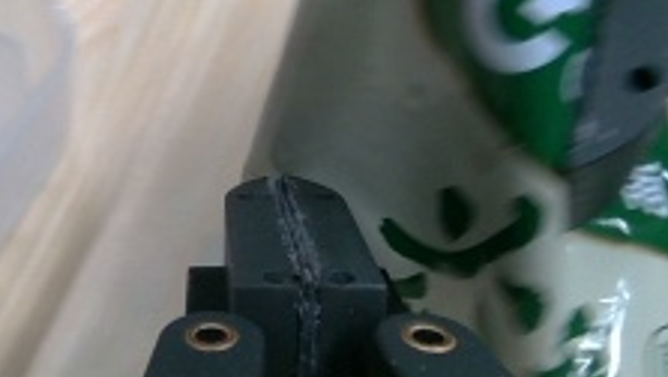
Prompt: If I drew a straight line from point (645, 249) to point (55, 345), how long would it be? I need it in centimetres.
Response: Looks like 15.8 cm.

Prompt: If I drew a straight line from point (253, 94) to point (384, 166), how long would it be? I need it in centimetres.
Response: Looks like 19.0 cm.

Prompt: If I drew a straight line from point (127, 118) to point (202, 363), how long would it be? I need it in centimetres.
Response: Looks like 21.3 cm.

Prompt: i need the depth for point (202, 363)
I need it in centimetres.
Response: Maybe 6.5 cm.

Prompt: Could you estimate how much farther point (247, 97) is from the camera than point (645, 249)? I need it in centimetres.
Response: Close to 15.1 cm.

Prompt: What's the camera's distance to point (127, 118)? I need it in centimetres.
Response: Estimated at 26.0 cm.

